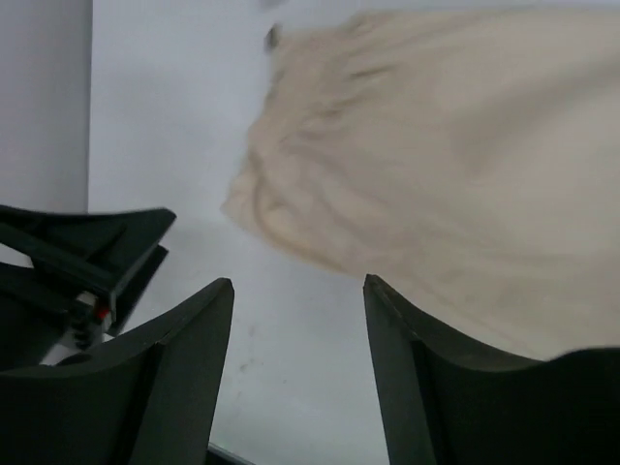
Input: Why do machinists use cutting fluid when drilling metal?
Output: It cools and lubricates the cut, so the bit lasts longer and the finish is better.
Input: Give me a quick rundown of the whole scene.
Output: A piece of cream or beige fabric lies on a pale, whitish surface, somewhat blurred. Two dark gripper fingers come in from the bottom of the view with a gap between them. Another dark object with a small red spot sits at the left edge.
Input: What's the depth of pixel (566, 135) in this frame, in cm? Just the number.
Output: 28.4
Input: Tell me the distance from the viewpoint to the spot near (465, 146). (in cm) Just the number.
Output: 31.5
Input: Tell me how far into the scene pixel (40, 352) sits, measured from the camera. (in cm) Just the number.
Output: 21.7
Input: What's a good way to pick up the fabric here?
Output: Pinch an edge or fold gently
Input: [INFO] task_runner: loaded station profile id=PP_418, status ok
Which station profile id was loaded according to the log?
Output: PP_418
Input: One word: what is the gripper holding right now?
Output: Nothing
